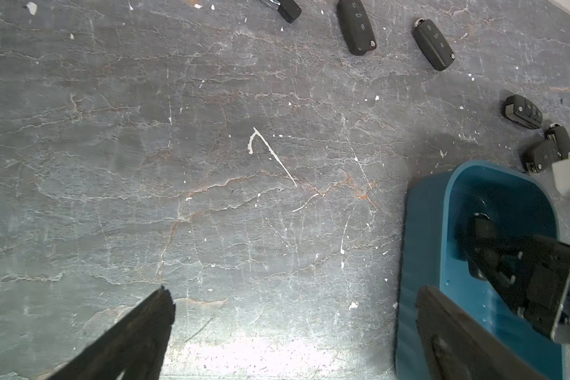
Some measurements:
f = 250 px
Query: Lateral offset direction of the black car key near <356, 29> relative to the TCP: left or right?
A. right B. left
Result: A
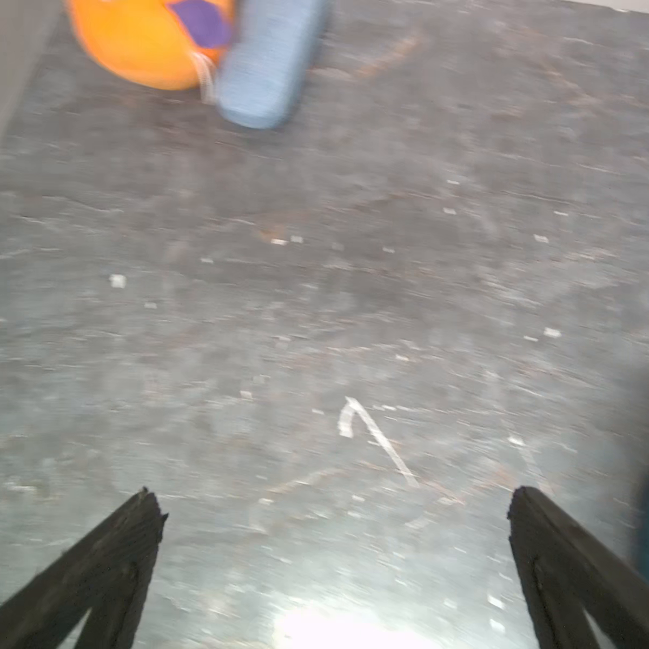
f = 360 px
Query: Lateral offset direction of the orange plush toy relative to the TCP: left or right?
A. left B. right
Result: A
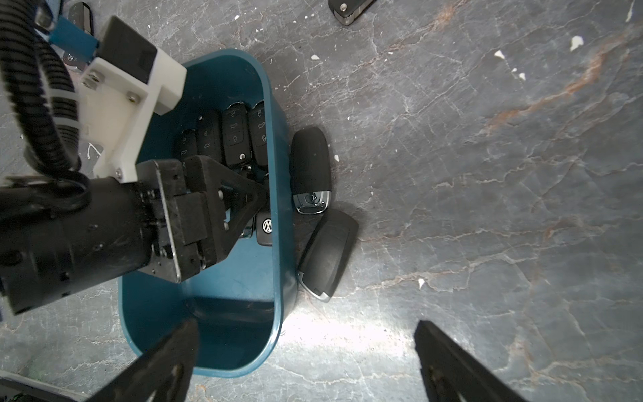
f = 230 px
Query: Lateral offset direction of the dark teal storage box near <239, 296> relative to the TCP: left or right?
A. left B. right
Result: A
